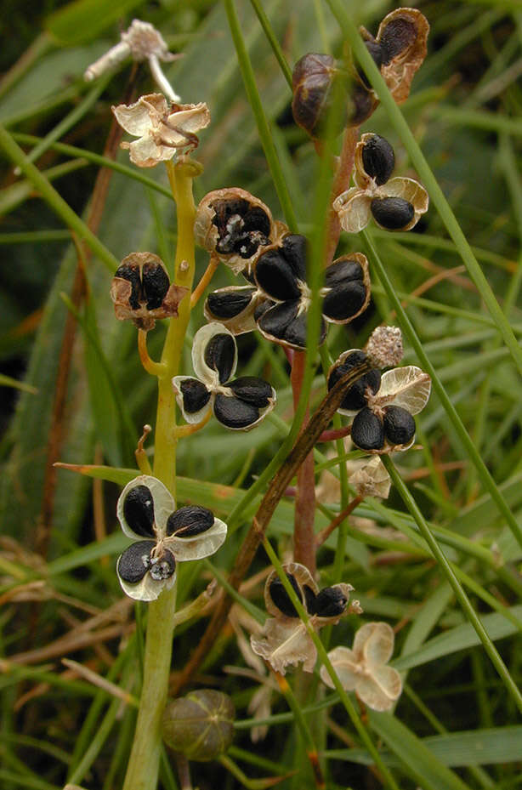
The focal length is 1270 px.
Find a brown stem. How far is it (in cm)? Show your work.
Position in the image: (268, 512)
Edges: (173, 693), (365, 361)
Span in the image = sqrt((365 - 173)**2 + (693 - 361)**2) = 384 px
Physical span ~ 2.8 cm
Depth = focal length * physical span / span in the image = 1270 * 2.8 / 384 = 9.3 cm
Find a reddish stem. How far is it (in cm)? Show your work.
Position in the image: (303, 482)
Edges: (298, 351), (312, 574)
Span in the image = sqrt((312 - 298)**2 + (574 - 351)**2) = 223 px
Physical span ~ 1.7 cm
Depth = focal length * physical span / span in the image = 1270 * 1.7 / 223 = 9.7 cm
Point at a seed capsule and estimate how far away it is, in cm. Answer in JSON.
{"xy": [200, 724], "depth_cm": 9.1}
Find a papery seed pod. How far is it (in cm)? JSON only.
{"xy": [234, 227], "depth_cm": 8.5}
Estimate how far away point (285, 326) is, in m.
0.08
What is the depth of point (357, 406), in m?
0.09
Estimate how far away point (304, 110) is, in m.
0.08
